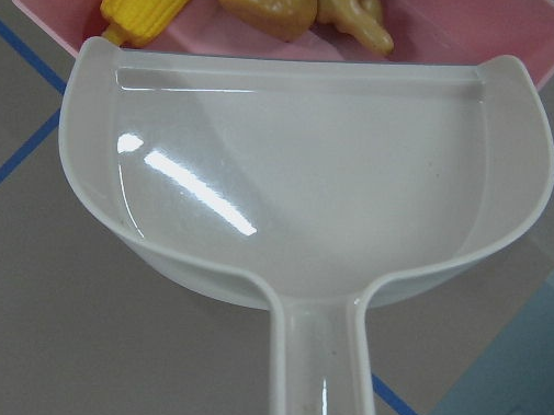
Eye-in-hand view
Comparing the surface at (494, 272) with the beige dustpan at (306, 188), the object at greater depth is the surface at (494, 272).
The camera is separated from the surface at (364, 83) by 25.4 cm.
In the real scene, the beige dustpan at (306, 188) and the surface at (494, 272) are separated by 25.6 cm, point to point.
